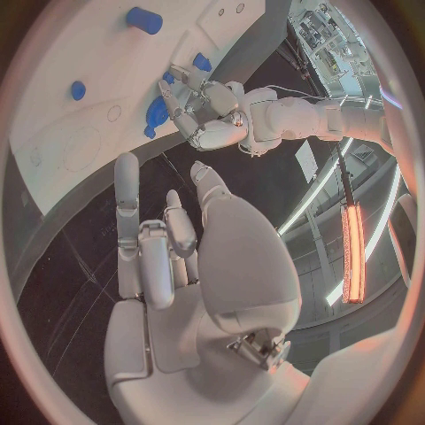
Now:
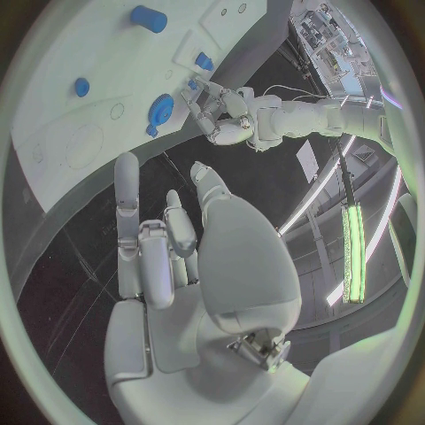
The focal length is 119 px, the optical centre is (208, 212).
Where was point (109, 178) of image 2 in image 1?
[108, 179]
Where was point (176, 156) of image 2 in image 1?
[175, 156]
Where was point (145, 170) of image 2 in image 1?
[144, 171]
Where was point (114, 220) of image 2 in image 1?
[113, 221]
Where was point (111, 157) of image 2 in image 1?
[109, 158]
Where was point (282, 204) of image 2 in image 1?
[281, 204]
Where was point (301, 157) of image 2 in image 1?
[300, 157]
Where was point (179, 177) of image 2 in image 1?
[178, 178]
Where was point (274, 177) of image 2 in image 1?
[273, 177]
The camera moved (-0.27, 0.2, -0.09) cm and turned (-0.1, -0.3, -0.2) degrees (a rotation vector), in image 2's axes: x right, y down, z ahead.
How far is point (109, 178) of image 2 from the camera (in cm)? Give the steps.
Match in image 1: (108, 179)
Lens distortion: too large to triangulate
Estimated depth ≈ 21.1 cm
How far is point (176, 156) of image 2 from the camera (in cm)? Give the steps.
Match in image 1: (175, 156)
Lens distortion: too large to triangulate
Estimated depth ≈ 89.0 cm
